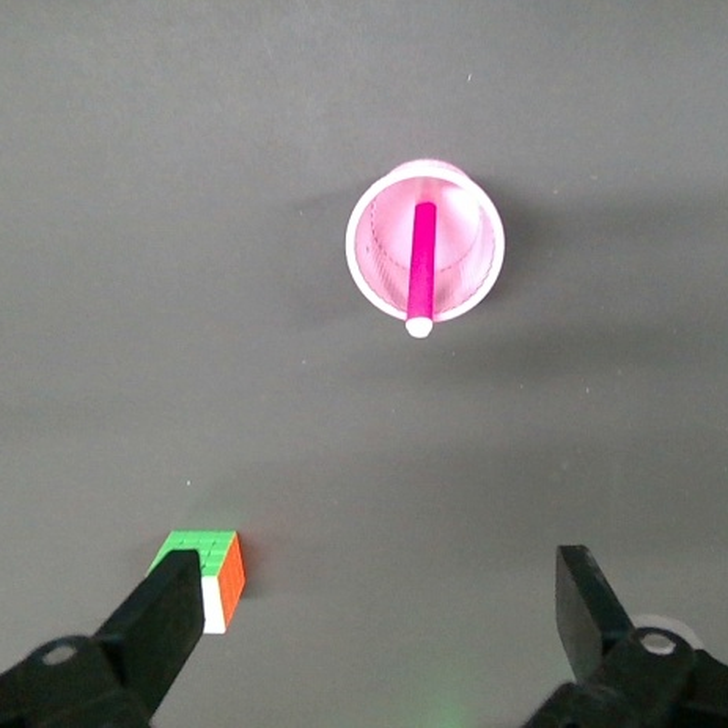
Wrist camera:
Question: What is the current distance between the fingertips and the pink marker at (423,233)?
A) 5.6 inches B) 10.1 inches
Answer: B)

